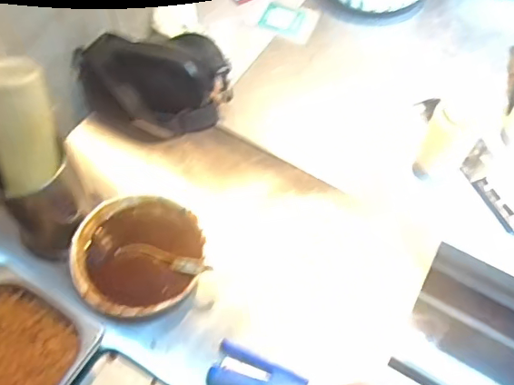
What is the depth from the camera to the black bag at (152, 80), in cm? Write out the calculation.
Edges: (73, 66), (230, 66)
Real size across the line of sight ~ 25.3 cm
Size in pixels = 230 - 73 = 157 px
Focal length ~ 520 px
Depth = focal length * real size / size in pixels = 520 * 25.3 / 157 = 83.8 cm
